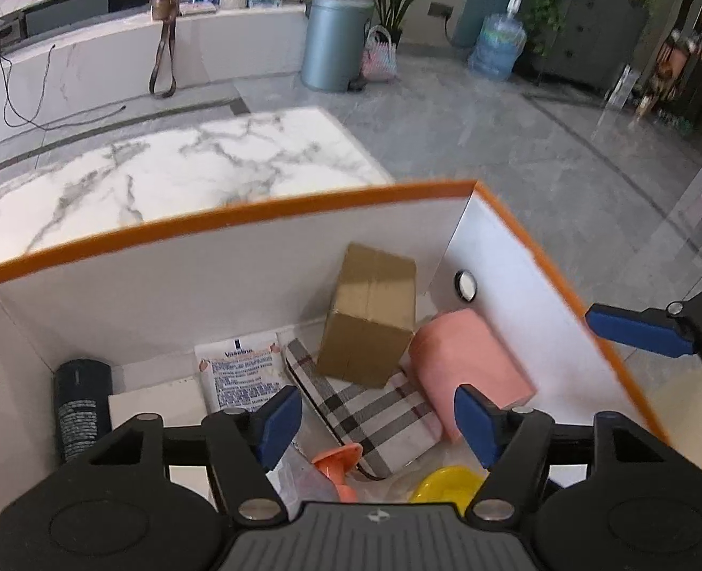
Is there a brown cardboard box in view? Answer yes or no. Yes
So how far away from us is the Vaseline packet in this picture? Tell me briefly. Close to 241 mm.
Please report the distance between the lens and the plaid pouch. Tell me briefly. 230 mm or so.
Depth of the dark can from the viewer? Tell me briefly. The dark can sits about 187 mm away.
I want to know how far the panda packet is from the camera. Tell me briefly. I don't see a panda packet.
